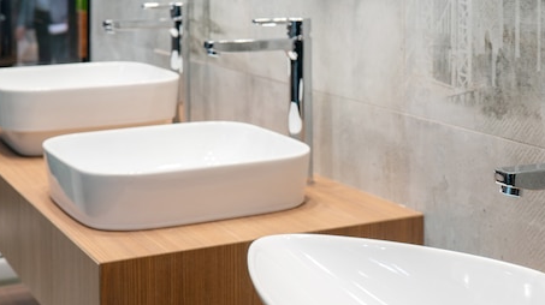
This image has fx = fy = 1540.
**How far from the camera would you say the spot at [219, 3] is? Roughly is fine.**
281cm

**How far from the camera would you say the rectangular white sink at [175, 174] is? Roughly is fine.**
211cm

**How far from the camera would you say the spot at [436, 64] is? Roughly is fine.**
209cm

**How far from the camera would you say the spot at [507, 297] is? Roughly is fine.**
168cm

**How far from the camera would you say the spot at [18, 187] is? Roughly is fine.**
240cm

